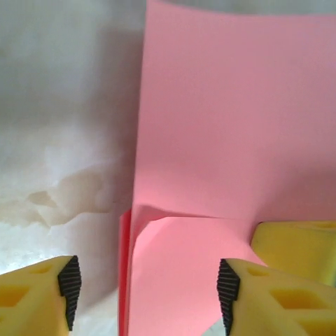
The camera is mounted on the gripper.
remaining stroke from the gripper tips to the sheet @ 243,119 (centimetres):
6.2
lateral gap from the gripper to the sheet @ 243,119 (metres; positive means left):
-0.045
